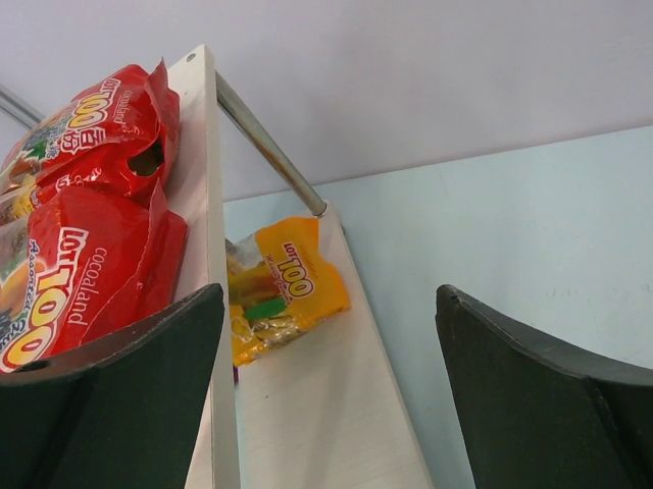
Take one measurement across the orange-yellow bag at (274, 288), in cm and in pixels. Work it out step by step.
True size ≈ 15.7 cm
Opposite edges: (253, 236), (295, 339)
Size in the image = √((295 − 253)² + (339 − 236)²) = 111 px
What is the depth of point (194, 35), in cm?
53.5
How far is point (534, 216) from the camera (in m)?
0.52
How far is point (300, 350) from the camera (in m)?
0.51
